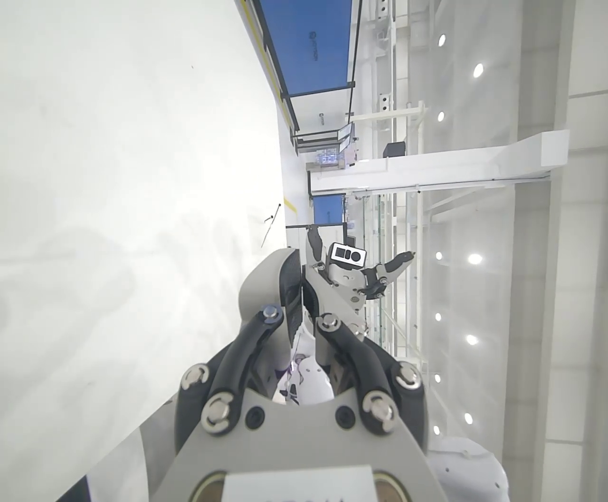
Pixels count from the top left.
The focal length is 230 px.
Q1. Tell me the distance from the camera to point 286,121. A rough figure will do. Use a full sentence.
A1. The z-distance from the camera to point 286,121 is 10 feet.

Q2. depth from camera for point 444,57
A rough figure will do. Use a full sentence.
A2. The picture puts point 444,57 at a depth of 13 feet.

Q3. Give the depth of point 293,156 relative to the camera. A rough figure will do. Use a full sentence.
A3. The distance from the camera to point 293,156 comes out to 11 feet.

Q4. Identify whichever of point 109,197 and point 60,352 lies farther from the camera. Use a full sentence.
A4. Of point 109,197 and point 60,352, the one with the larger depth is point 109,197.

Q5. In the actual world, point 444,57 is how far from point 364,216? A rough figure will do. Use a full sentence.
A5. The vector from point 444,57 to point 364,216 has a length of 10 feet.

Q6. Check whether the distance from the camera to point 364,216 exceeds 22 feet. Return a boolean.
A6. False

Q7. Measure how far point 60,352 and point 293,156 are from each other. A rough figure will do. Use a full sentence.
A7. The distance separating point 60,352 and point 293,156 is roughly 12 feet.

